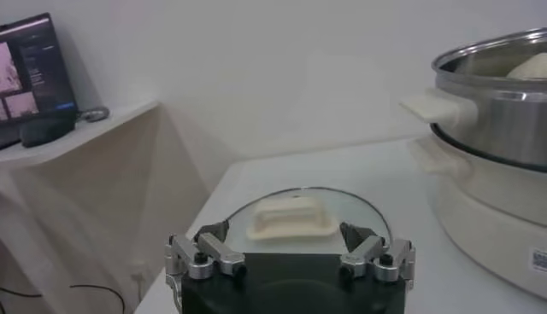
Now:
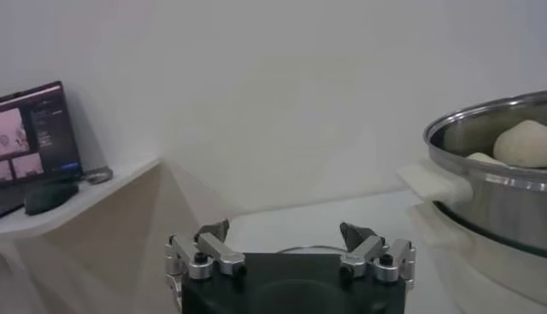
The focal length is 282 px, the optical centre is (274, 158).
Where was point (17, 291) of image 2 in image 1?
[24, 230]
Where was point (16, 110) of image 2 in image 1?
[4, 45]
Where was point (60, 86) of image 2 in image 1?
[49, 19]
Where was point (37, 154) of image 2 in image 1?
[30, 93]
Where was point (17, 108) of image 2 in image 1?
[5, 43]
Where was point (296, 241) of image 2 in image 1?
[293, 183]
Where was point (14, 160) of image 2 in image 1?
[7, 99]
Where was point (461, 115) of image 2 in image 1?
[474, 49]
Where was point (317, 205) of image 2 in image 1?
[316, 151]
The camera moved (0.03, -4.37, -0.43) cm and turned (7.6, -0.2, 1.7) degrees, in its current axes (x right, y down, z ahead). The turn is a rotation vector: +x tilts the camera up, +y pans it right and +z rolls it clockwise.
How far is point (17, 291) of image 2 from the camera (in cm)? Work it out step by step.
Same point in image 1: (24, 230)
Lens distortion: small
With the camera's turn undone = (24, 230) rotated by (-7.6, 0.2, -1.7) degrees = (17, 279)
Shift in y = 279 - 291 = -12 px
Pixels from centre = 279 - 158 = 121 px
Depth = (focal length * move down - pixels from centre * move ahead) / shift = (282 * (-4.37) - 121 * (-0.43)) / (-12) = (-1232.34 - (-52.03)) / (-12) = -1180.31 / (-12) = 98.4 cm
